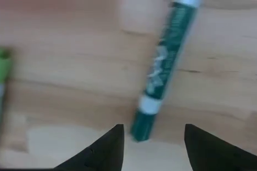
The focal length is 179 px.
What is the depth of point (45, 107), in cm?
15.4
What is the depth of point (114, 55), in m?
0.132
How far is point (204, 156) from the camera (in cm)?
8.1
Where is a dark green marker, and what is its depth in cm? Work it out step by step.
Location: (161, 71)
Opposite edges: (152, 64), (172, 72)
Size in pixels = sqrt((172 - 152)^2 + (72 - 64)^2) = 22 px
Actual size ≈ 1.4 cm
Distance from the camera = focal length * actual size / size in pixels = 179 * 1.4 / 22 = 11.4 cm
